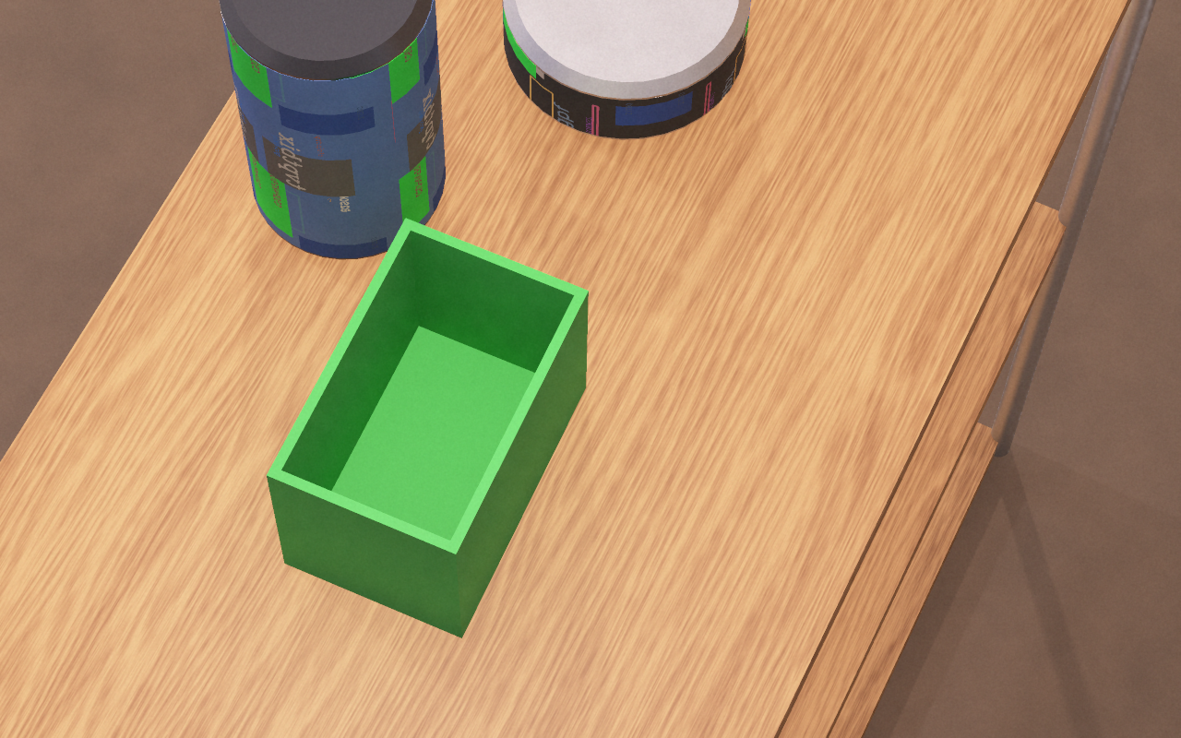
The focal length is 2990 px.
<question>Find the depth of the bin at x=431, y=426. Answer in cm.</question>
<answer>The bin at x=431, y=426 sits about 98.0 cm away.</answer>
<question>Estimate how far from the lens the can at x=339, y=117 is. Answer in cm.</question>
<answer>92.4 cm or so.</answer>
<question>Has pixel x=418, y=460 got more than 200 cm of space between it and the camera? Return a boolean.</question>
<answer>false</answer>
